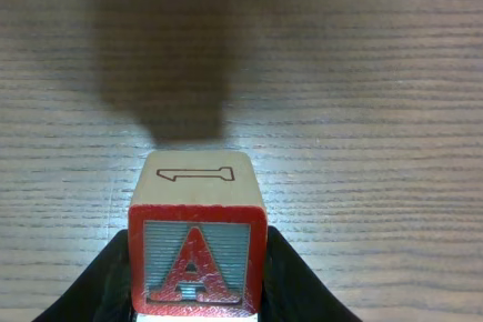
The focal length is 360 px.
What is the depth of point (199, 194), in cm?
7.9
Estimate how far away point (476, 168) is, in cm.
13.9
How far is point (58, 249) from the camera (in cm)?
14.4
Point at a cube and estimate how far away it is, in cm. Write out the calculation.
Pixel: (198, 223)
Edges: (129, 233), (265, 233)
Apparent size = 265 - 129 = 136 px
Actual size ≈ 2.9 cm
Depth = focal length * actual size / apparent size = 360 * 2.9 / 136 = 7.7 cm
